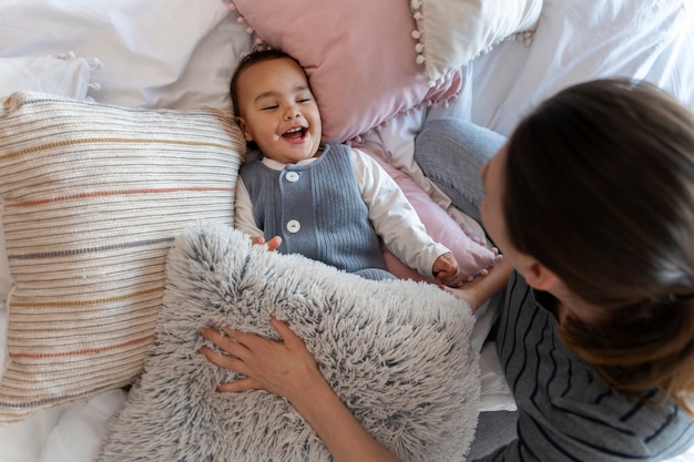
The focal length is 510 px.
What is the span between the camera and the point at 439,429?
83cm

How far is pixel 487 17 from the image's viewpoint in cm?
103

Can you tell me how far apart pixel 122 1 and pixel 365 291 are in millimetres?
769

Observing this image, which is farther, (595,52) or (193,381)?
(595,52)

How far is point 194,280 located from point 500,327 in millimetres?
564

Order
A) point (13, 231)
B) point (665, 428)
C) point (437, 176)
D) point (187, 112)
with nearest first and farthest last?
point (665, 428)
point (13, 231)
point (187, 112)
point (437, 176)

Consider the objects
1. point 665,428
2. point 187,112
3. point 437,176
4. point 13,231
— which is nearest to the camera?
point 665,428

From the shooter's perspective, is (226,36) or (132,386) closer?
(132,386)

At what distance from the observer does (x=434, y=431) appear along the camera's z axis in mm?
828

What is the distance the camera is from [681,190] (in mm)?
517

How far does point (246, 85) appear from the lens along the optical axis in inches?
42.3

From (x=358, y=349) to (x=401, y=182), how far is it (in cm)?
50

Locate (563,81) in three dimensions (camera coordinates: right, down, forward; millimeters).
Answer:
(500, -345, 1176)

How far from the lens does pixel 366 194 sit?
112 cm

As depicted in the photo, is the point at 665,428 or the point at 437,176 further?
the point at 437,176

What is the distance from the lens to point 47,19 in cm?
100

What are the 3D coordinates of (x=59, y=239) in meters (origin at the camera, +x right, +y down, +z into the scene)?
(-0.44, 0.01, 0.78)

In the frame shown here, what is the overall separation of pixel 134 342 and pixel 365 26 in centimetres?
74

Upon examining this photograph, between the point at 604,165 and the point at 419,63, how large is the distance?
624mm

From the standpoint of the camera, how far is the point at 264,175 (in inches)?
42.6

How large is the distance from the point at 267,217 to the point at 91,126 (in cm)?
37

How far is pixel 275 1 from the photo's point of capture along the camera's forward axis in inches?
40.9

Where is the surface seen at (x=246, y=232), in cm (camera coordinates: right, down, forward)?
(-21, 0, 105)
